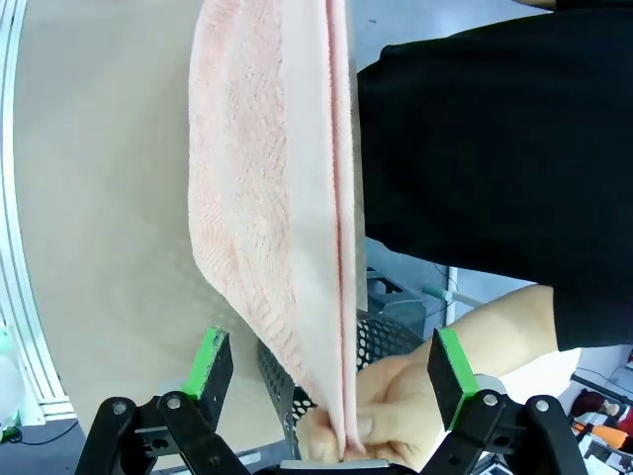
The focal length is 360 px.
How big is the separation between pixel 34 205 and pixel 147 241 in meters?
0.20

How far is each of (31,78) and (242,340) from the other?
57.3 centimetres

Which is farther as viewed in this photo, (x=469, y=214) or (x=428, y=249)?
(x=428, y=249)

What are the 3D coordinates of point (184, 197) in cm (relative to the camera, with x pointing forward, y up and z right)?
(52.7, 7.1, -20.8)

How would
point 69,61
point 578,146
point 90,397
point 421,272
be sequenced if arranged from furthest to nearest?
point 421,272, point 90,397, point 69,61, point 578,146

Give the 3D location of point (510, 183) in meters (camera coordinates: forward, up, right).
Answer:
(0.422, 0.079, 0.253)

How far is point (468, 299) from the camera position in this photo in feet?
6.72

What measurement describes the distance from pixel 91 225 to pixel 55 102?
20.3cm

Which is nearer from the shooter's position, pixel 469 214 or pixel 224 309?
pixel 469 214

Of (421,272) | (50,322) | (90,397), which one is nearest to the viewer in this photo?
(50,322)

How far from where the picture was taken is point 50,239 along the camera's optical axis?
44.0 centimetres

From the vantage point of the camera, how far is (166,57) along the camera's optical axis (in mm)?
473

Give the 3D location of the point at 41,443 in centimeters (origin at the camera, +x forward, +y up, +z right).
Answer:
(114.4, -97.0, -134.4)

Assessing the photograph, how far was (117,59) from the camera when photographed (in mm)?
439

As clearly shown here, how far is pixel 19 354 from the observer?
52.9 centimetres

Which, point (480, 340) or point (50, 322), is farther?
point (50, 322)

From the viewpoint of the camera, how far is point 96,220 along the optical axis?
1.540 ft

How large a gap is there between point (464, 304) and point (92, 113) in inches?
86.30

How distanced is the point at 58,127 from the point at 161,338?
37.8 cm

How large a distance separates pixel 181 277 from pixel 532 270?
0.53m

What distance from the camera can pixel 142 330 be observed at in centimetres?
52.5

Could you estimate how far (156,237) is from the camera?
0.52 meters

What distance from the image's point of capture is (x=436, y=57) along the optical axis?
0.50 metres
